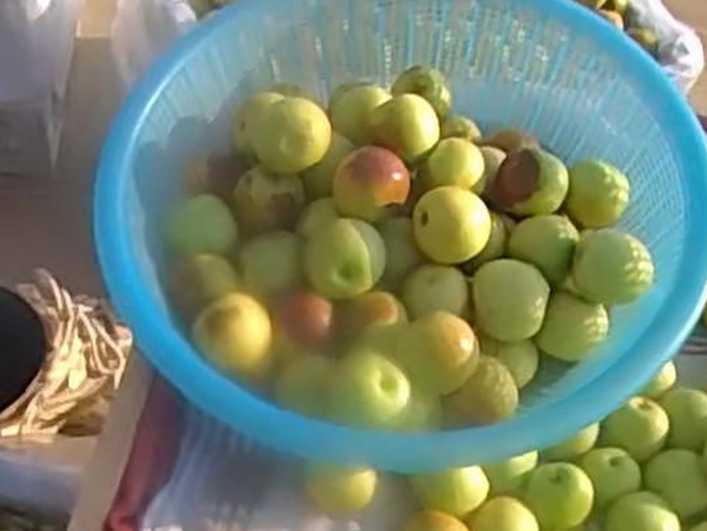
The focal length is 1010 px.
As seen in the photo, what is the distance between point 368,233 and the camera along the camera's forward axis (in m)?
0.463

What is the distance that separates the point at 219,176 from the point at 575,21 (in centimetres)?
19.7

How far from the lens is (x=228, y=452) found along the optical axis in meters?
0.475

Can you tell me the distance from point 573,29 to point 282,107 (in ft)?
0.524

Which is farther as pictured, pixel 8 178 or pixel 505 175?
pixel 8 178

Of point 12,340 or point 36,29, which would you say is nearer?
point 12,340

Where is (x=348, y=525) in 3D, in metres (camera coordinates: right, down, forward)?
(-0.002, 0.119, 0.461)

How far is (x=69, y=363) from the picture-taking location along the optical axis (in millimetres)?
749

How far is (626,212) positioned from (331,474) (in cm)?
19.4

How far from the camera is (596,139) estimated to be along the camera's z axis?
0.532m

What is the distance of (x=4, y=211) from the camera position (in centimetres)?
96.2

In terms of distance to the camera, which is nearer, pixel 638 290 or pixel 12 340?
pixel 638 290

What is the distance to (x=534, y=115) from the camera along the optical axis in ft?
1.843

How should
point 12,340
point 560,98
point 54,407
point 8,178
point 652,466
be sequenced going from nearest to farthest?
point 652,466 < point 560,98 < point 12,340 < point 54,407 < point 8,178

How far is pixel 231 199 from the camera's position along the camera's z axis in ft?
1.640

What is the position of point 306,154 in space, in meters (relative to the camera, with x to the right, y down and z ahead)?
(-0.022, -0.052, 0.470)

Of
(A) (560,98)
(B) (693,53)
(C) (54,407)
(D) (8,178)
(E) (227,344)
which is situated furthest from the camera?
(D) (8,178)

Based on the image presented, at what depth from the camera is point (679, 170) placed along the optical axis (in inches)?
19.05

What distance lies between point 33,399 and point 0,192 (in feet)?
0.962

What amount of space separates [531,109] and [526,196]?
9.3cm

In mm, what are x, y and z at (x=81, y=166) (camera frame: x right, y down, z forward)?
(-263, -96, 966)

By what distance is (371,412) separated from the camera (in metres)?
0.428

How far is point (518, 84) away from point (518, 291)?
0.153 metres
